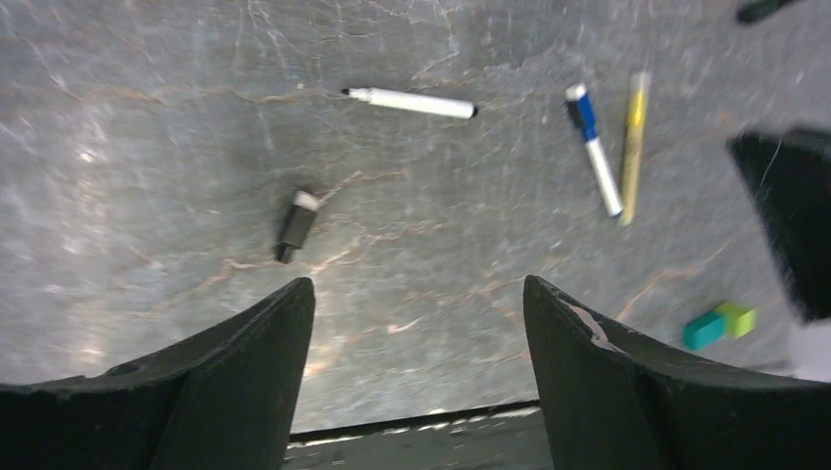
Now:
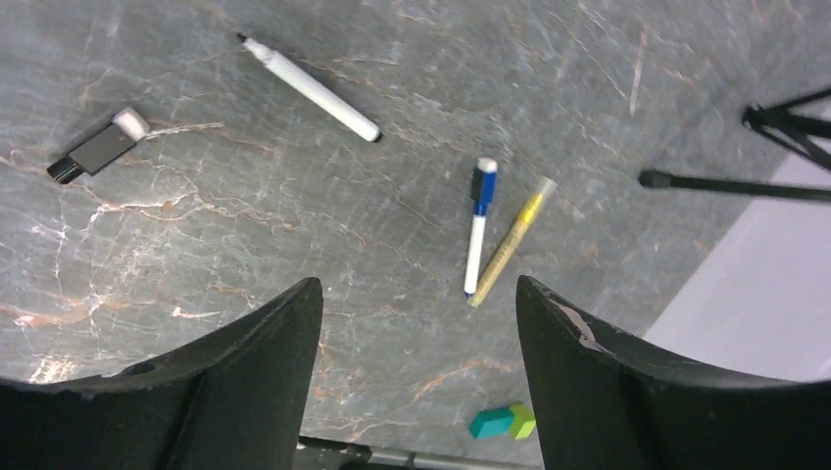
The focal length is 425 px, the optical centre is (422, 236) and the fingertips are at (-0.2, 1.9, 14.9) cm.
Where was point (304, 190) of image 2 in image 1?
[438, 191]
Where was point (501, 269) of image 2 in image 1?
[636, 180]
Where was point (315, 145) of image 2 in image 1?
[429, 152]
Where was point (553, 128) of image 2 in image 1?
[620, 27]
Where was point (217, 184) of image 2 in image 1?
[376, 218]
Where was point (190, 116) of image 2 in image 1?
[337, 176]
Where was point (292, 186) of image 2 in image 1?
[429, 192]
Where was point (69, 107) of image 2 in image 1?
[267, 210]
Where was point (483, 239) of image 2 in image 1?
[605, 160]
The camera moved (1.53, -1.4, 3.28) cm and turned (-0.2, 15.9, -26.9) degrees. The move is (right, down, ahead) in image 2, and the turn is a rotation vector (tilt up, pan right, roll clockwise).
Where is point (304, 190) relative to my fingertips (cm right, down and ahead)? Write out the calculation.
Same point in image 1: (438, 191)
Lens distortion: small
With the camera's turn undone = (438, 191) rotated by (0.2, -15.9, 26.9) degrees = (342, 173)
Shift in x = 342 − 304 = 38 px
Pixels from centre = 342 − 422 = -80 px
Depth = (focal length × move right − pixels from centre × move ahead) / shift = (425 × 1.53 − (-80) × 3.28) / 38 = (650.25 − (-262.4)) / 38 = 912.65 / 38 = 24.0 cm
Right of the camera = (x − centre x) × depth / focal length = (304 − 422) × 24.0 / 425 = -6.7 cm
Down from the camera = (y − centre y) × depth / focal length = (190 − 236) × 24.0 / 425 = -2.6 cm
Offset = (right, down, depth) − fingertips = (-6.7, -2.6, 24.0) − (-0.2, 1.9, 14.9) = (-6.5, -4.5, 9.1) cm
Would closing now pinch that exact spot? no
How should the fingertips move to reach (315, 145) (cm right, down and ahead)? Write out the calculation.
Same point in image 1: (429, 152)
Lens distortion: small
With the camera's turn undone = (429, 152) rotated by (0.2, -15.9, 26.9) degrees = (352, 134)
Shift in x = 352 − 315 = 37 px
Pixels from centre = 352 − 422 = -70 px
Depth = (focal length × move right − pixels from centre × move ahead) / shift = (425 × 1.53 − (-70) × 3.28) / 37 = (650.25 − (-229.6)) / 37 = 879.85 / 37 = 23.8 cm
Right of the camera = (x − centre x) × depth / focal length = (315 − 422) × 23.8 / 425 = -6.0 cm
Down from the camera = (y − centre y) × depth / focal length = (145 − 236) × 23.8 / 425 = -5.1 cm
Offset = (right, down, depth) − fingertips = (-6.0, -5.1, 23.8) − (-0.2, 1.9, 14.9) = (-5.8, -7.0, 8.9) cm
Would closing now pinch that exact spot? no
